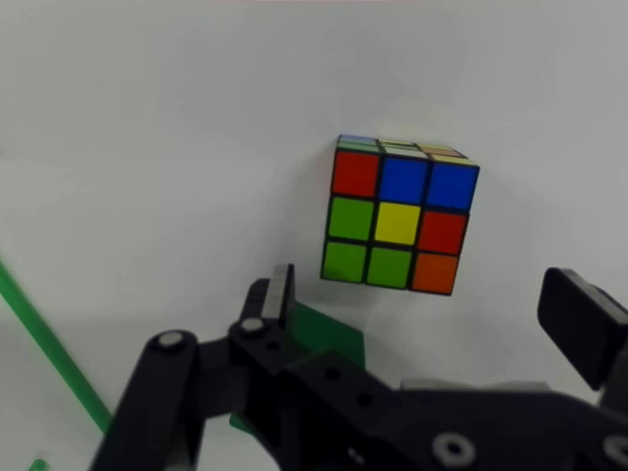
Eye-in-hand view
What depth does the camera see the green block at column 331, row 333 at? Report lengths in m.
0.24 metres
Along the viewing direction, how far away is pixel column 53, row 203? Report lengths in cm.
24 centimetres
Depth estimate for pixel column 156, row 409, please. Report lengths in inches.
3 inches
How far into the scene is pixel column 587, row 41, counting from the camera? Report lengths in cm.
20 centimetres
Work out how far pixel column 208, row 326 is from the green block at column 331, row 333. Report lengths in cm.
7 centimetres
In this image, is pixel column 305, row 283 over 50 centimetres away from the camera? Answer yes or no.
No
